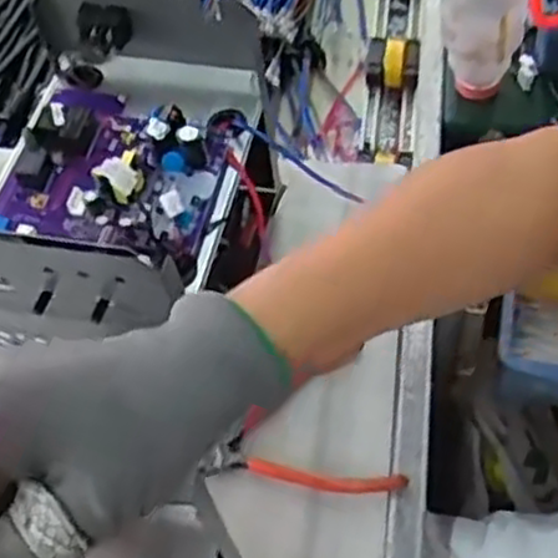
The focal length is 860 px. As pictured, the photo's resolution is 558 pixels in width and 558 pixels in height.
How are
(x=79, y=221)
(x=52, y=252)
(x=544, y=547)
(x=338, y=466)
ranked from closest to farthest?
(x=52, y=252)
(x=79, y=221)
(x=338, y=466)
(x=544, y=547)

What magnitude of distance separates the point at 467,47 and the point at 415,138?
11.7 centimetres

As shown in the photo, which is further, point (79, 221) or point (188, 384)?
point (79, 221)

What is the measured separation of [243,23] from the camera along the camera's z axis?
559 mm

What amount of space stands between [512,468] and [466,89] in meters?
0.494

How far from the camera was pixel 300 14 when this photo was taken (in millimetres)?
900

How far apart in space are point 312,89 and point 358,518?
453 mm

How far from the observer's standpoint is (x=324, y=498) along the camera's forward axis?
1.834 ft

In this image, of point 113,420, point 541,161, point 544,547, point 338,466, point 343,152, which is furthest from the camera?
point 343,152

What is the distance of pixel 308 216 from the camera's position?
709 millimetres

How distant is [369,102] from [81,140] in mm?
352

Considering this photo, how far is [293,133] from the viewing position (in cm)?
82.8

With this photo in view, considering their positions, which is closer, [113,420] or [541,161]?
[113,420]

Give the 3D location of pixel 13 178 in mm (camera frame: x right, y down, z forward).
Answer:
(-158, -60, 530)

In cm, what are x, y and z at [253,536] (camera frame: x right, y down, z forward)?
(-1.5, 16.1, 55.1)

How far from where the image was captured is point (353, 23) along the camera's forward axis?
2.921ft

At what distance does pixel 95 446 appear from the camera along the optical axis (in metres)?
0.292

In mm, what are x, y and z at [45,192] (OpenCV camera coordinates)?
(-142, -53, 541)

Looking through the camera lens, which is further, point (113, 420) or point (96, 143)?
point (96, 143)

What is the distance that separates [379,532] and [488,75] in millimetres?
371

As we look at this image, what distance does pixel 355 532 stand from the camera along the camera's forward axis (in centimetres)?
54.9

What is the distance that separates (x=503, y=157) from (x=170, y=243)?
0.205 meters

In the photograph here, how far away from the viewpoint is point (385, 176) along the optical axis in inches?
27.23
